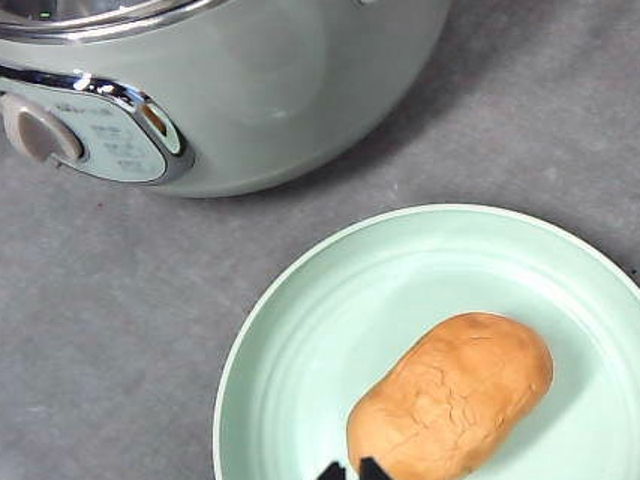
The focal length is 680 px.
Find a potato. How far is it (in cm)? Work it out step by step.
Location: (451, 398)
Edges: (402, 358), (496, 449)
Span in pixels = √((496 − 402)² + (449 − 358)²) = 131 px
True span ≈ 5.0 cm
Distance = focal length × true span / span in pixels = 680 × 5.0 / 131 = 26.0 cm
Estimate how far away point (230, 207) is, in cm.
37.2
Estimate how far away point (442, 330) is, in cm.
26.9
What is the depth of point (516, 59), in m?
0.364
